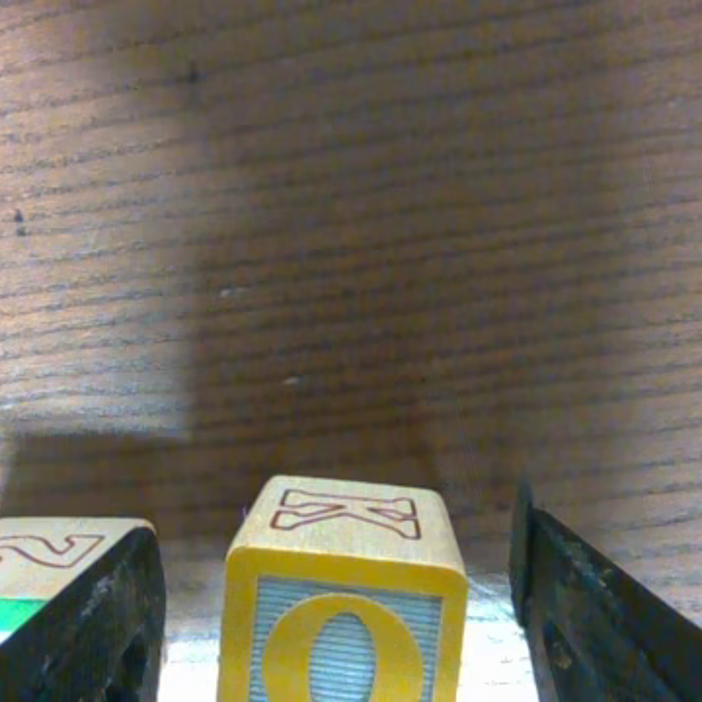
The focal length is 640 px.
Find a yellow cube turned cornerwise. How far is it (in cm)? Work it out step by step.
Location: (346, 572)
Edge pixels: (227, 587), (466, 597)
Size in the image = √((466 − 227)² + (597 − 587)²) = 239 px
Physical size ≈ 2.9 cm
Depth = focal length × physical size / size in the image = 640 × 2.9 / 239 = 7.8 cm
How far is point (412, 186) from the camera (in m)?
0.101
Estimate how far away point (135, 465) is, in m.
0.109
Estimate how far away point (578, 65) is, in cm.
9.8
